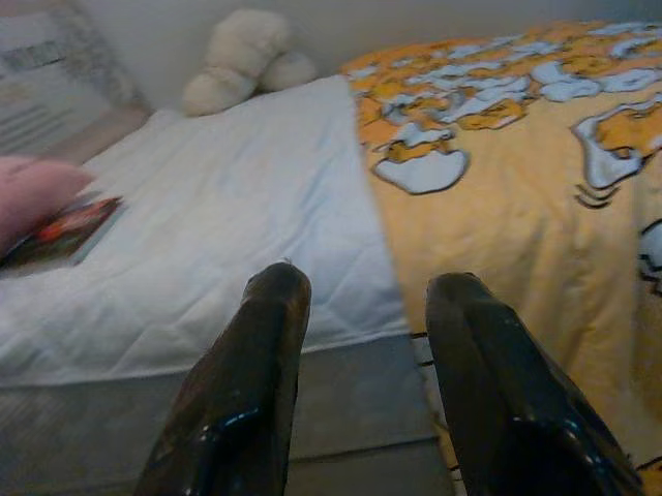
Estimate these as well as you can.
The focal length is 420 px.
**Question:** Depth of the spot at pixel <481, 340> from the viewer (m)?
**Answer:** 0.07 meters

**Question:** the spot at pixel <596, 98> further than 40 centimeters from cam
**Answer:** Yep

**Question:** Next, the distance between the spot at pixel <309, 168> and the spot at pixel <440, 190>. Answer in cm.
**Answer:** 25 centimeters

